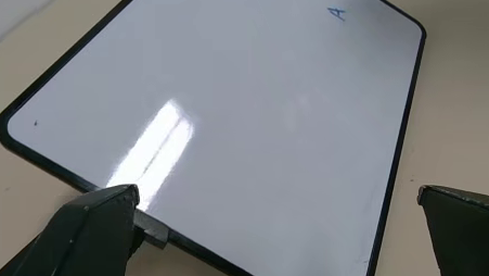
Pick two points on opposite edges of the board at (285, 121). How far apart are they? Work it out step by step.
Physical size ~ 20.2 cm
Endpoints: (104, 18), (393, 182)
Apparent size = sqrt((393 - 104)**2 + (182 - 18)**2) = 332 px
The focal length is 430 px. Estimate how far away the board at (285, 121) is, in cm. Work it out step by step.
Distance from the camera = focal length * physical size / apparent size = 430 * 20.2 / 332 = 26.2 cm
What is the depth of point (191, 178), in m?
0.220
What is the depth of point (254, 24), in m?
0.294
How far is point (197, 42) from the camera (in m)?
0.266
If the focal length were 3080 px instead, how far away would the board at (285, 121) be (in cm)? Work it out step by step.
Distance from the camera = focal length * physical size / apparent size = 3080 * 20.2 / 332 = 187.4 cm
